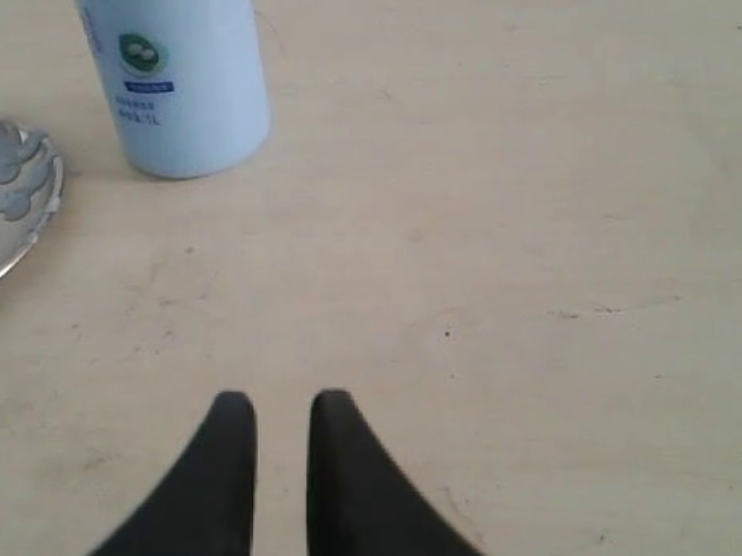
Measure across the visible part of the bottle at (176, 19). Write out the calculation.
Physical size ≈ 8.5 cm
Opposite edges: (86, 34), (252, 8)
Size in pixels = √((252 − 86)² + (34 − 8)²) = 168 px
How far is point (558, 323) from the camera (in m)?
0.325
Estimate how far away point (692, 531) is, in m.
0.253
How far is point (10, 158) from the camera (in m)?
0.470
